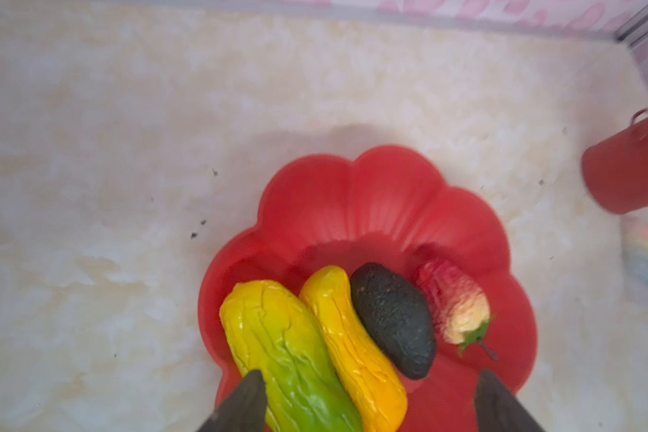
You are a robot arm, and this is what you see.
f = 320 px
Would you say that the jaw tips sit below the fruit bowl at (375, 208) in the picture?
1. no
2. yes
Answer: 2. yes
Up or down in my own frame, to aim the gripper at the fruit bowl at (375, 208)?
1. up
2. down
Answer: 2. down
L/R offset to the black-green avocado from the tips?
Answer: Right by 0.7 inches.
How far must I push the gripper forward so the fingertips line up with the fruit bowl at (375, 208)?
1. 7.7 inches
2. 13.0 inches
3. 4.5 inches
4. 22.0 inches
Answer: 1. 7.7 inches
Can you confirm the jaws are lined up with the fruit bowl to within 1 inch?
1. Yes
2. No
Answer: 2. No
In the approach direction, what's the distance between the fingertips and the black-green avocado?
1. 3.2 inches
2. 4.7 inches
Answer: 2. 4.7 inches
